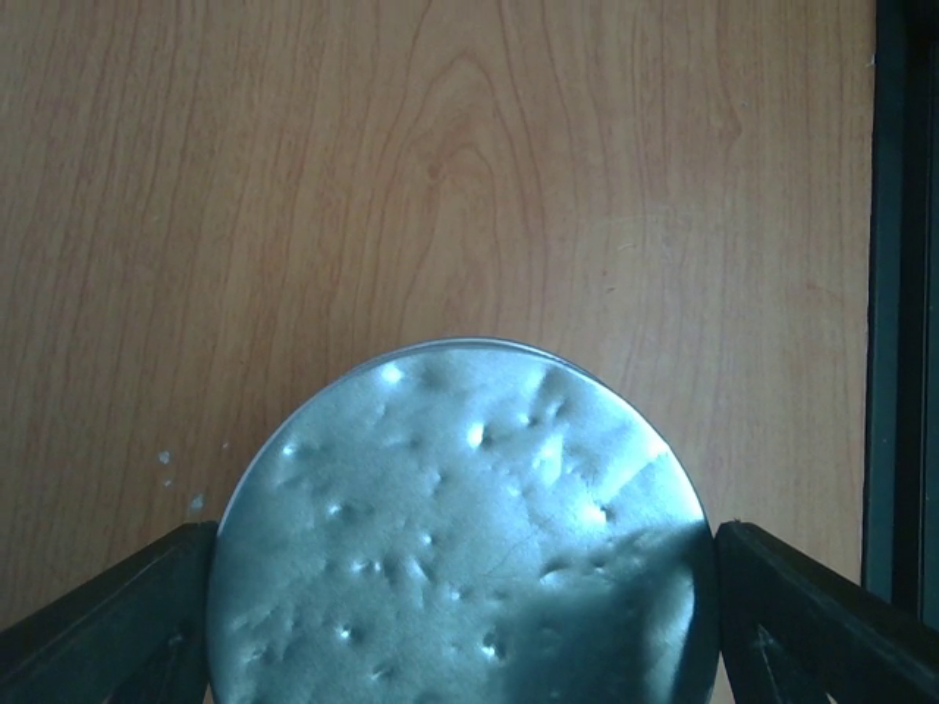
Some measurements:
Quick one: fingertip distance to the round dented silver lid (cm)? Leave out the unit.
0.9

